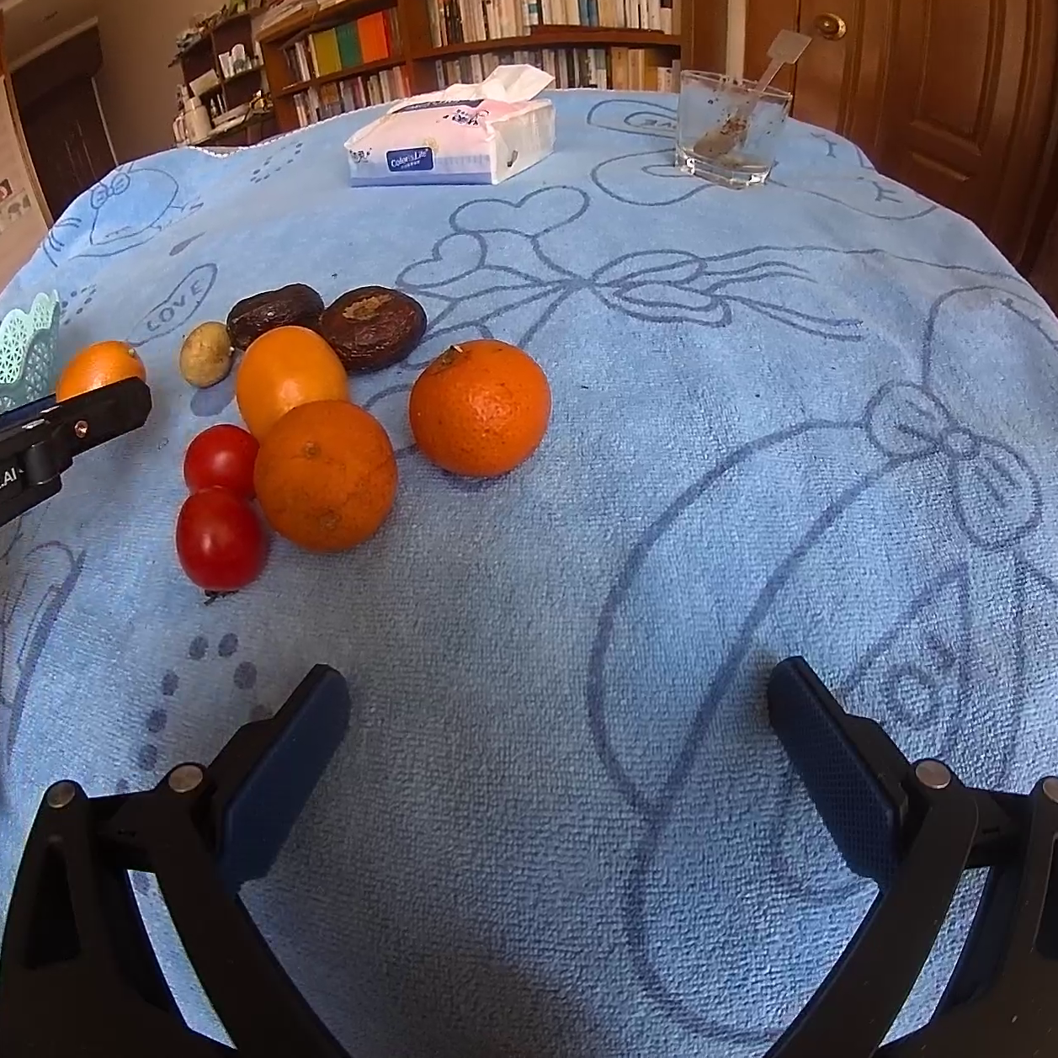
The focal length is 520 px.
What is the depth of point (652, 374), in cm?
16.6
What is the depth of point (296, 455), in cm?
11.4
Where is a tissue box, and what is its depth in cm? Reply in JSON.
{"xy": [483, 132], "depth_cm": 24.4}
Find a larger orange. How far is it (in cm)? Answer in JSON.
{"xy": [287, 368], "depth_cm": 13.6}
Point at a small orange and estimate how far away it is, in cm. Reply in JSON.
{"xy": [483, 398], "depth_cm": 12.4}
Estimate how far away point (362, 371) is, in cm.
17.6
